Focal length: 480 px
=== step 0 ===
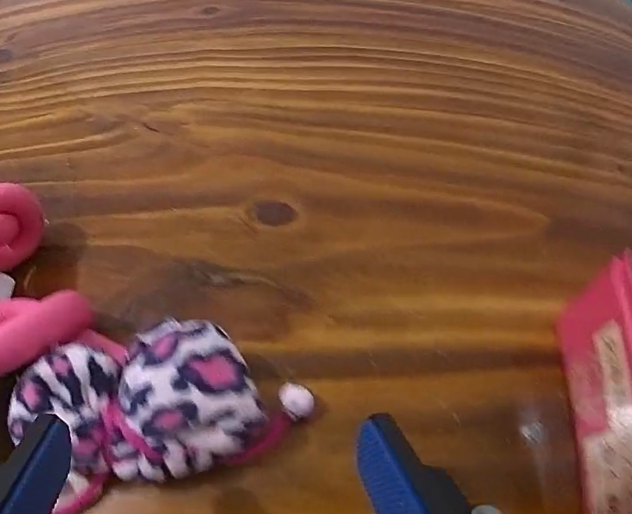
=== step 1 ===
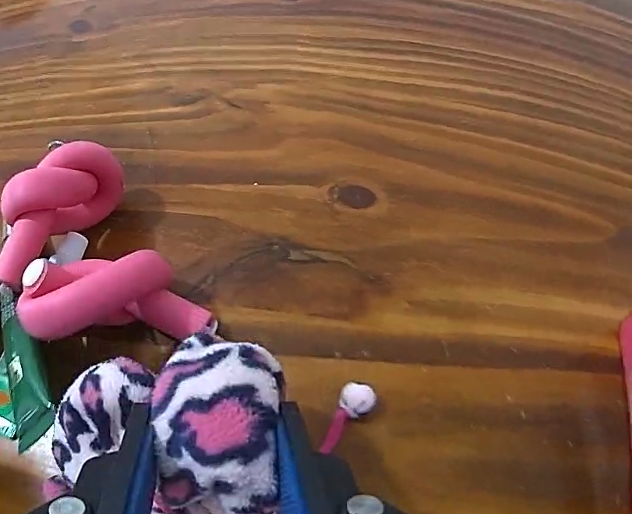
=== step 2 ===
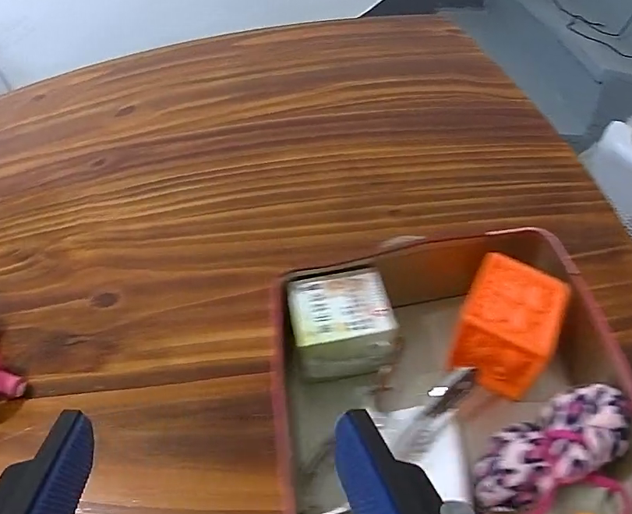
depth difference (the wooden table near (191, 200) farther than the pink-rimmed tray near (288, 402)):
18.0 centimeters.
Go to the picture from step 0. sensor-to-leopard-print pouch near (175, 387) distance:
13.6 centimeters.
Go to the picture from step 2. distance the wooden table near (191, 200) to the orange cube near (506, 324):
28.2 centimeters.
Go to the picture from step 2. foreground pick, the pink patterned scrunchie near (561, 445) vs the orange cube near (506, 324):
The pink patterned scrunchie.
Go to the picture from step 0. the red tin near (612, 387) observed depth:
15.4 centimeters.
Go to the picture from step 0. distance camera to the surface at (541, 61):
32.1 centimeters.
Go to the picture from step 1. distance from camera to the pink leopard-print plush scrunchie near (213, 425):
9.5 centimeters.
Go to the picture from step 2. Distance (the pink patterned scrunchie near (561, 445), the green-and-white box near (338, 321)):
13.4 centimeters.
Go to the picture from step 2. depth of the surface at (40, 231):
40.0 centimeters.
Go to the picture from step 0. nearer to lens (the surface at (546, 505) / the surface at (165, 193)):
The surface at (546, 505).
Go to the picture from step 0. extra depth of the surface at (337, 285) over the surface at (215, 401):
6.8 centimeters.
